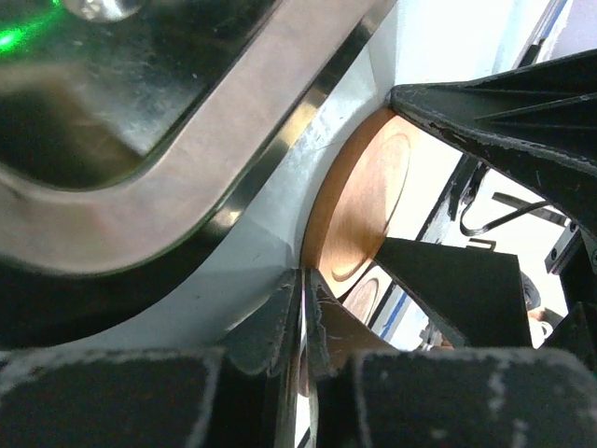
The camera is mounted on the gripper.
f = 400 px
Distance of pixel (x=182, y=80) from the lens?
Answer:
7.3 centimetres
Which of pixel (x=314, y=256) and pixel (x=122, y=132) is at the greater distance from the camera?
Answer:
pixel (x=314, y=256)
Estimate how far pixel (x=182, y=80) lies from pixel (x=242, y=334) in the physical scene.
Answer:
5.1 centimetres
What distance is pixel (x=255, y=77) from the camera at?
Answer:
8.3 centimetres
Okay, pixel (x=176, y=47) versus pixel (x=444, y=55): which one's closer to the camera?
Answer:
pixel (x=176, y=47)
